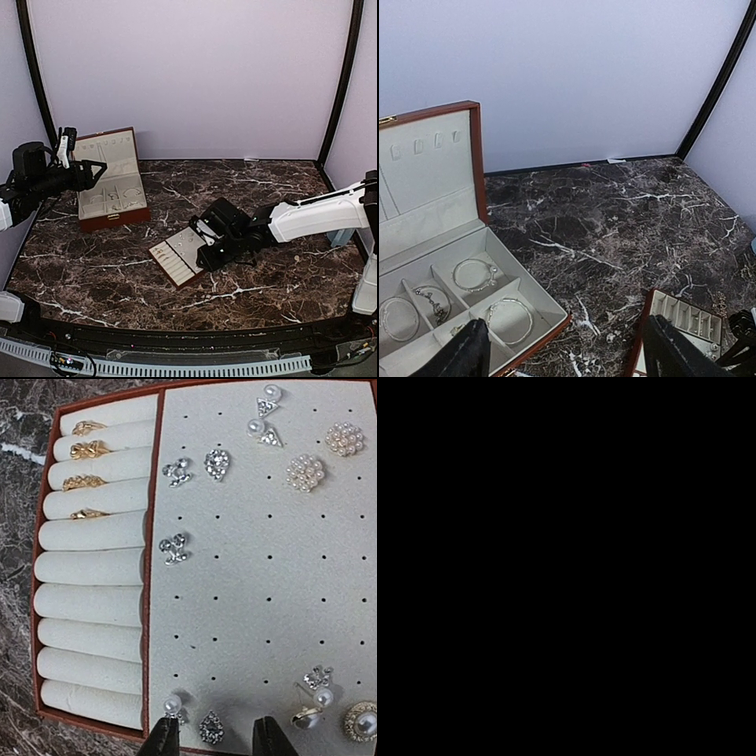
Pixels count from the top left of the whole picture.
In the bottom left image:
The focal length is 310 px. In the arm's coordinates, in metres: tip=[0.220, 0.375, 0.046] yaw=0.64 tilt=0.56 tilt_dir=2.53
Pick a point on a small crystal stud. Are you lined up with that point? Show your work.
Small crystal stud: at (212, 727)
Where the gripper would land: (221, 719)
Error right in the picture: about -0.003 m
Error up in the picture: about -0.004 m
Picture right, in the arm's axes = (cos(yaw), sin(yaw)) = (cos(0.64), sin(0.64)) = (0.802, 0.597)
Picture up, in the arm's axes = (-sin(yaw), cos(yaw)) = (-0.597, 0.802)
Move = error right * picture right + error up * picture up = -0.003 * (0.802, 0.597) + (-0.004) * (-0.597, 0.802) = (0.000, -0.005) m
Goal = tip + move = (0.220, 0.375) + (0.000, -0.005) = (0.220, 0.370) m
Distance to move = sqrt(0.000^2 + (-0.005)^2) = 0.005 m
Lined up (within 0.02 m)? 0.005 < 0.02, so yes
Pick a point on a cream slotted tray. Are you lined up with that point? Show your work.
Cream slotted tray: at (296, 591)
Where the gripper would land: (221, 719)
Error right in the picture: about 0.026 m
Error up in the picture: about 0.047 m
Picture right, in the arm's axes = (cos(yaw), sin(yaw)) = (cos(0.64), sin(0.64)) = (0.802, 0.597)
Picture up, in the arm's axes = (-sin(yaw), cos(yaw)) = (-0.597, 0.802)
Move = error right * picture right + error up * picture up = 0.026 * (0.802, 0.597) + 0.047 * (-0.597, 0.802) = (-0.007, 0.053) m
Goal = tip + move = (0.220, 0.375) + (-0.007, 0.053) = (0.213, 0.428) m
Distance to move = sqrt((-0.007)^2 + 0.053^2) = 0.053 m
Lined up (within 0.02 m)? 0.053 >= 0.02, so no
